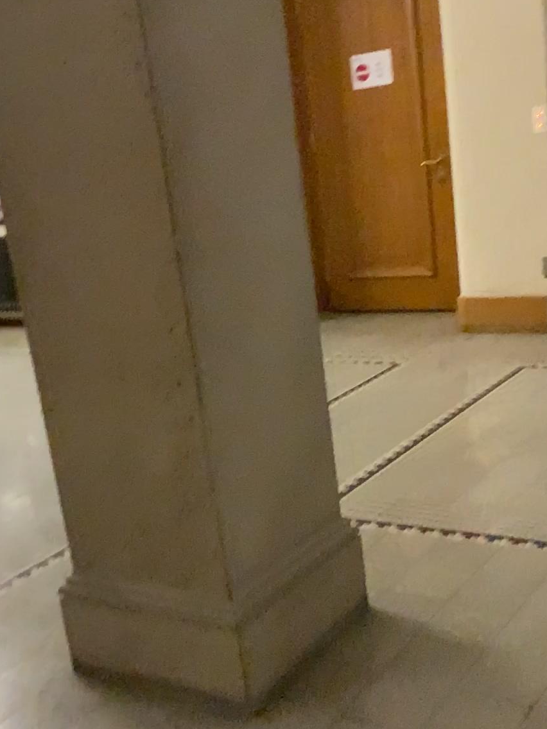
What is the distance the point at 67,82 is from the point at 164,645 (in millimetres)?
1396

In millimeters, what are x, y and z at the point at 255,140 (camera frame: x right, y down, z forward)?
(-42, -534, 2455)

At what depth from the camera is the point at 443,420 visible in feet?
14.7

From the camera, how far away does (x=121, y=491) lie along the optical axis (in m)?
2.58

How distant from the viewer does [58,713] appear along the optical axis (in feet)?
8.40

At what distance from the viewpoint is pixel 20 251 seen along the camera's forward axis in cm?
259

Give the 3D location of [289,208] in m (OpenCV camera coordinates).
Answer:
(0.04, -0.40, 2.60)

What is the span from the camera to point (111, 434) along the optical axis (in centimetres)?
255

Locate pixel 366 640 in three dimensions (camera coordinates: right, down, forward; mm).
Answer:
(250, 744, 2715)

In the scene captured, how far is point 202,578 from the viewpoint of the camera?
246 cm

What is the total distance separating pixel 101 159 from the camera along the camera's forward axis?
2325 mm

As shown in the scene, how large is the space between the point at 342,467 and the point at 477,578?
1.17m

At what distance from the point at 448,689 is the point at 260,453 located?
730mm

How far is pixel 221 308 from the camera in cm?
237

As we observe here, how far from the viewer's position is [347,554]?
9.20 feet
